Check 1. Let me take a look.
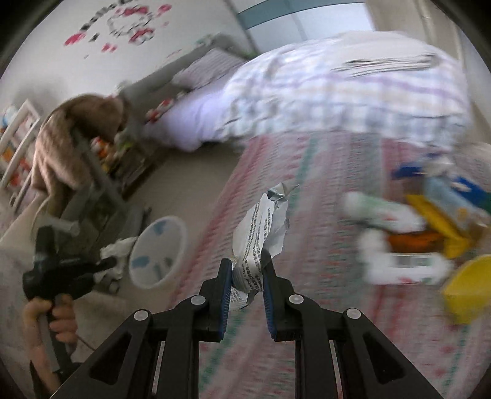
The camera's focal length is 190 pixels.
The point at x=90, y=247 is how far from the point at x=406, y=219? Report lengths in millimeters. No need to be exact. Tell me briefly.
That's roughly 1991 mm.

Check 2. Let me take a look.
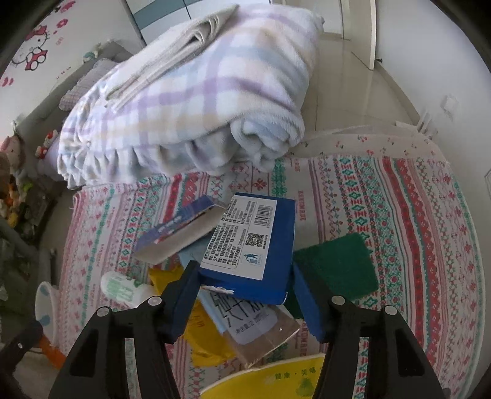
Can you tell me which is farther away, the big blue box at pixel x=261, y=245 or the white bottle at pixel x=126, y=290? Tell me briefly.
the white bottle

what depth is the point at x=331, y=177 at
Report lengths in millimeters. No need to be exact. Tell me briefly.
It's roughly 216 mm from the lens.

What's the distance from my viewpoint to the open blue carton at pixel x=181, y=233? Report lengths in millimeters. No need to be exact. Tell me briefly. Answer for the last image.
About 157 mm.

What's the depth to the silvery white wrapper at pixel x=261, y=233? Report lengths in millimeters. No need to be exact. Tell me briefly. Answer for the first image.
The silvery white wrapper at pixel x=261, y=233 sits about 116 mm away.

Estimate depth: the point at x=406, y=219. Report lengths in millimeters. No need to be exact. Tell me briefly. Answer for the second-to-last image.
Somewhere near 166 mm.

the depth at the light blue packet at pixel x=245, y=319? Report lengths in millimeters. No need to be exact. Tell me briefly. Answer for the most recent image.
Somewhere near 115 mm.

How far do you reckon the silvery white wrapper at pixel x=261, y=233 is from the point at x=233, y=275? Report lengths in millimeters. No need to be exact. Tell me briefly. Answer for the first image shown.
About 32 mm.

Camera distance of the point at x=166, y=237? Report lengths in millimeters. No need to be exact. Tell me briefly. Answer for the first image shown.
The depth is 480 mm.

